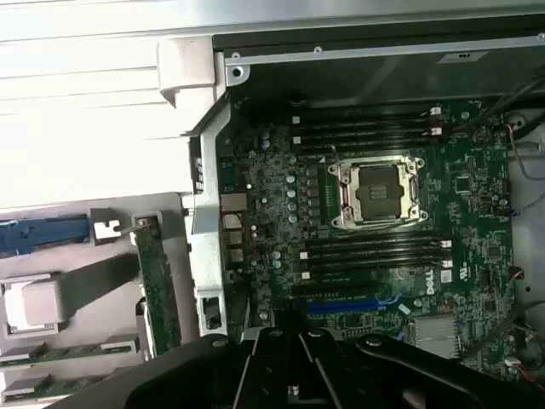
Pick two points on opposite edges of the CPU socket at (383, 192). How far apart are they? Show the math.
Physical size ≈ 8.3 cm
Edges: (339, 195), (417, 190)
Apparent size = √((417 - 339)² + (195 - 190)²) = 78 px
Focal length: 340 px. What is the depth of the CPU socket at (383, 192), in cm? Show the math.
Depth = focal length × physical size / apparent size = 340 × 8.3 / 78 = 36.2 cm
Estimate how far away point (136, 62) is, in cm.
36.4
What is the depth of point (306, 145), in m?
0.351
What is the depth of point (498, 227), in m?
0.358
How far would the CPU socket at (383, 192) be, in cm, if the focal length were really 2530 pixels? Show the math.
Depth = focal length × physical size / apparent size = 2530 × 8.3 / 78 = 269.2 cm
